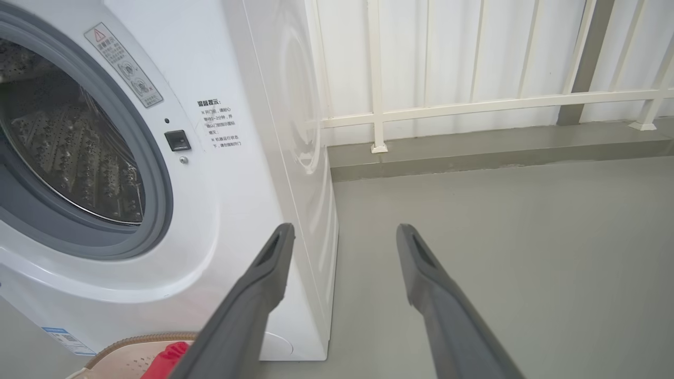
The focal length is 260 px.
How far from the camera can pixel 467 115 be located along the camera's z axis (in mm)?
1196

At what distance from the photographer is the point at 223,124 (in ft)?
0.81

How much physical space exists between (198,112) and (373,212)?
73.0 cm

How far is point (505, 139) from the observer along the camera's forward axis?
1.12 metres

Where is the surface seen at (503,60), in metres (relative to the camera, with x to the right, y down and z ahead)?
(0.678, -0.618, 1.028)

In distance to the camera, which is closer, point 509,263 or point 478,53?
point 509,263

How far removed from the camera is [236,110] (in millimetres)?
240

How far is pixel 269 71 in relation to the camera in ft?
0.95

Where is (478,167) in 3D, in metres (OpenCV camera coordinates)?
(0.589, -0.186, 1.070)

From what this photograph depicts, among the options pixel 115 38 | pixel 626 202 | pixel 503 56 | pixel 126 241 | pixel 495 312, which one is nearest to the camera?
pixel 115 38

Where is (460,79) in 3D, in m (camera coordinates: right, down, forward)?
(0.521, -0.560, 1.076)

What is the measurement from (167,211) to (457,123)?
1.26 metres

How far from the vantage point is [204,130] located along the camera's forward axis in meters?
0.25

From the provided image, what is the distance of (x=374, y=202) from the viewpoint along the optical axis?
97.4 cm

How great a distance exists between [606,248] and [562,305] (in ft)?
0.87

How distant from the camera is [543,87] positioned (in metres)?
1.07

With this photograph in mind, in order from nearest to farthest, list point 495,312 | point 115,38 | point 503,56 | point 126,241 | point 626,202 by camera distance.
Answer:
point 115,38 < point 126,241 < point 495,312 < point 626,202 < point 503,56

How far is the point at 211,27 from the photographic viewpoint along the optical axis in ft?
0.67

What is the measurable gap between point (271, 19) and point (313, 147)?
24.4 centimetres

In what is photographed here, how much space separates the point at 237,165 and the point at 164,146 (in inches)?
3.58

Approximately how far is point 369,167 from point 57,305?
3.267ft

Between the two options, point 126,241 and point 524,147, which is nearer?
point 126,241

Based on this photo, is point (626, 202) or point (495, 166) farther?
point (495, 166)
